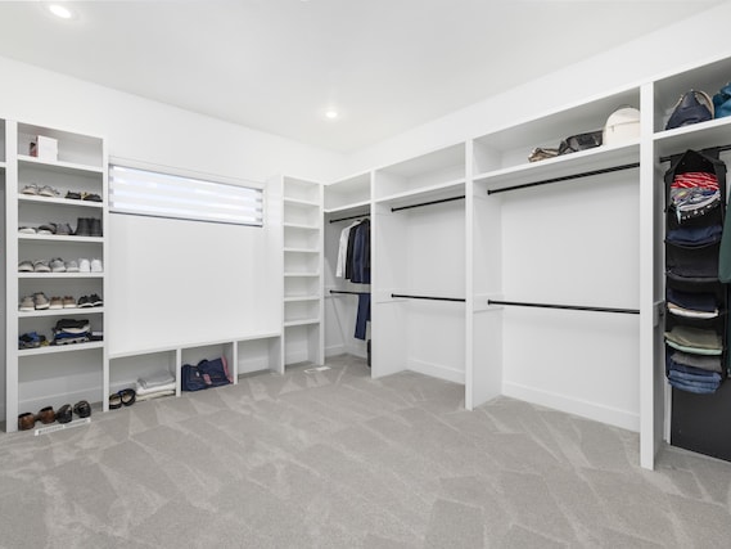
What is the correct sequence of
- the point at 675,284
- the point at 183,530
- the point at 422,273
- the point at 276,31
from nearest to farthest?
the point at 183,530 → the point at 675,284 → the point at 276,31 → the point at 422,273

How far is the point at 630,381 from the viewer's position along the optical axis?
104 inches

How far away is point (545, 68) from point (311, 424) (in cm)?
342

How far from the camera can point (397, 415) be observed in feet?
9.46

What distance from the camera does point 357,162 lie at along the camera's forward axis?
5.00 m

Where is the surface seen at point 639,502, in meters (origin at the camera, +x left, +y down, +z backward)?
(-1.34, 1.12, -1.79)

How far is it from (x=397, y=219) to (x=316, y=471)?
274 cm

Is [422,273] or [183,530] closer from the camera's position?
[183,530]

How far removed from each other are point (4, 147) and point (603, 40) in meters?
4.59

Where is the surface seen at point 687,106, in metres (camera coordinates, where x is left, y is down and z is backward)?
(-1.77, -0.92, -2.01)

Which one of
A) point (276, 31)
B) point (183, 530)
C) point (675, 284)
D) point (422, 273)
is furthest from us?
point (422, 273)

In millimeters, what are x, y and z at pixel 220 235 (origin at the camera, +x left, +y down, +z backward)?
(1597, -423, -3968)

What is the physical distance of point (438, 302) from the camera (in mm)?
3951

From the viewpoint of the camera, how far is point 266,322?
163 inches

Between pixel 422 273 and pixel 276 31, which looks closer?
pixel 276 31

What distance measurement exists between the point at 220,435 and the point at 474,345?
206cm

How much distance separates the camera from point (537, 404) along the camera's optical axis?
3.10m

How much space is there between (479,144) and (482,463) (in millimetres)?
2401

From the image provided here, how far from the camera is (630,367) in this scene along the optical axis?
2647mm

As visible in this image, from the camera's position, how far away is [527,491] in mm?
1893

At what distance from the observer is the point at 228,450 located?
2.32 metres

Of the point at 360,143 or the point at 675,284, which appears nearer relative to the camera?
the point at 675,284

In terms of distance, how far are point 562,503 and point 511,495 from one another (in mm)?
229
